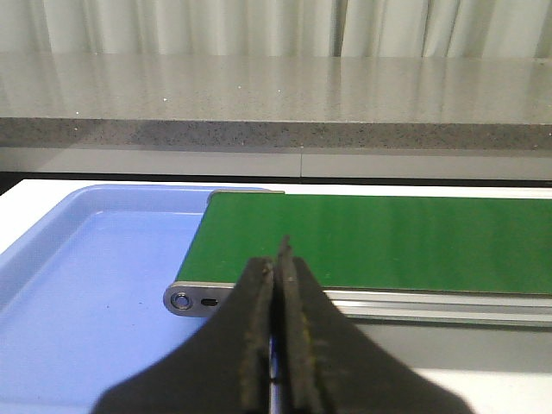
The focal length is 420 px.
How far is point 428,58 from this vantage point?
1095mm

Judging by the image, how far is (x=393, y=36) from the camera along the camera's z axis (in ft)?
3.642

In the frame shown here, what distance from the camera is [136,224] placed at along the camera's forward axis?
1.664ft

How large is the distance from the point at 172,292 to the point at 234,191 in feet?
0.518

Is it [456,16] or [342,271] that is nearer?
[342,271]

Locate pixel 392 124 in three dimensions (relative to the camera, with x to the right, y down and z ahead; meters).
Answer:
(0.158, -0.086, 0.576)

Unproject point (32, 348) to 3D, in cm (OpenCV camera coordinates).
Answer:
(-19.1, 12.6, 33.3)

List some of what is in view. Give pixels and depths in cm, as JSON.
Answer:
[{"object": "green belt", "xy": [371, 237], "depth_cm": 36.1}, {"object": "blue tray", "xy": [96, 285], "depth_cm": 40.4}]

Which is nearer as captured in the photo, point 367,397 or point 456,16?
point 367,397

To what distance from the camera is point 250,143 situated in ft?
1.961

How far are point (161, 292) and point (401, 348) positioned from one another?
21.5 centimetres

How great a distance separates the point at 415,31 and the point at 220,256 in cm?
96.9

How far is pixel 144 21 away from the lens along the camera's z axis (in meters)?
1.134

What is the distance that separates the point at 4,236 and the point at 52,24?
860 mm

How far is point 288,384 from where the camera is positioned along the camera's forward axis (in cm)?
8.1

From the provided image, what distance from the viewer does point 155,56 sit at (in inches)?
44.56

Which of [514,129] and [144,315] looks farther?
[514,129]

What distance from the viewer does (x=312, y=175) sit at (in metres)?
0.629
